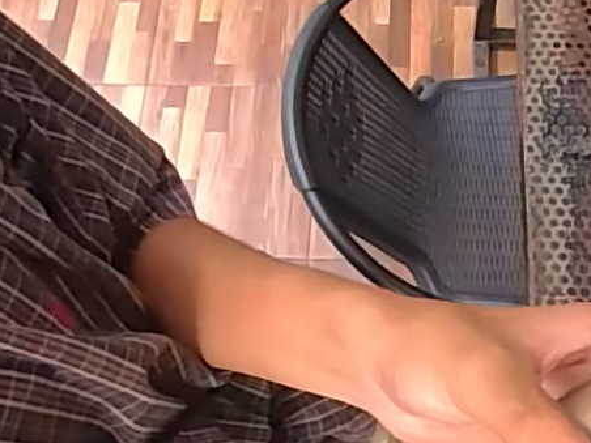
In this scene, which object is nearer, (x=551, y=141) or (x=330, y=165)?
(x=551, y=141)

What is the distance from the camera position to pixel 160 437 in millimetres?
375

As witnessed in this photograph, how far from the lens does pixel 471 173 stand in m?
1.236

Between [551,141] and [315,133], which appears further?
[315,133]

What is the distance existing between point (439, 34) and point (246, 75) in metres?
0.484

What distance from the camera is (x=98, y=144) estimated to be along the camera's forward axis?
40.0cm

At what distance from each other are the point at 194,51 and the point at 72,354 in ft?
5.534

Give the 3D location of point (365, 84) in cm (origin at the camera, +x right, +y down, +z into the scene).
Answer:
(10.2, -19.9, 107.9)

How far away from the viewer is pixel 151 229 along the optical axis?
421 mm

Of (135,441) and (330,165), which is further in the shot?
(330,165)

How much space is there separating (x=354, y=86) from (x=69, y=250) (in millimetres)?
781

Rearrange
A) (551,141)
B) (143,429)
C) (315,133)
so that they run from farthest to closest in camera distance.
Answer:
(315,133) > (551,141) > (143,429)

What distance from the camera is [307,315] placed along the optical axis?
0.324m

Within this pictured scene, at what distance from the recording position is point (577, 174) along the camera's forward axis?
0.792 m

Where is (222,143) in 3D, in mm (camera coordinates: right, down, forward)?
(-164, -183, 1770)

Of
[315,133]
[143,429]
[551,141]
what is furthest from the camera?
[315,133]

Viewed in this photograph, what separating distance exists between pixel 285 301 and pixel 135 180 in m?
0.126

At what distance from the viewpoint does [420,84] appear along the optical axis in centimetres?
132.7

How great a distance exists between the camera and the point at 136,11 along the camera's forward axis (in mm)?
1950

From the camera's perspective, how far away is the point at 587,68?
836 mm

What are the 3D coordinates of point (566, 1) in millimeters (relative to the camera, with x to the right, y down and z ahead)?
(327, -265, 863)

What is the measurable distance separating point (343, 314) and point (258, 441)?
0.185m

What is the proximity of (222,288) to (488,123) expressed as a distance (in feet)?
3.205
